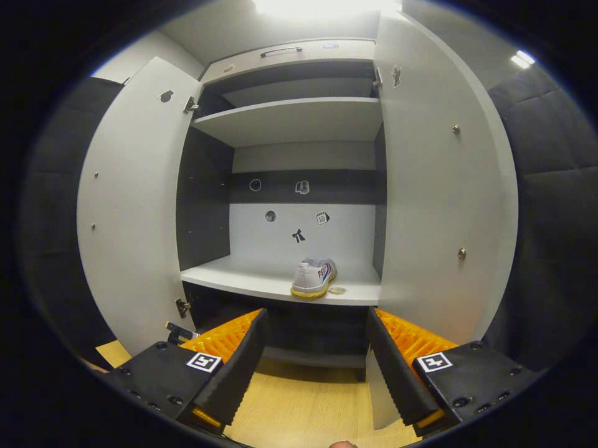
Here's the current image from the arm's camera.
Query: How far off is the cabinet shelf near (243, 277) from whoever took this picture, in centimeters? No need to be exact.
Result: around 45 cm
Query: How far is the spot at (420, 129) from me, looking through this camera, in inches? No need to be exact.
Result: around 6 in
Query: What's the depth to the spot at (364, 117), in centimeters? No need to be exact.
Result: around 40 cm
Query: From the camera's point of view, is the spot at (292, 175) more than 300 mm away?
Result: yep
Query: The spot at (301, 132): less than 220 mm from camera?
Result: nope
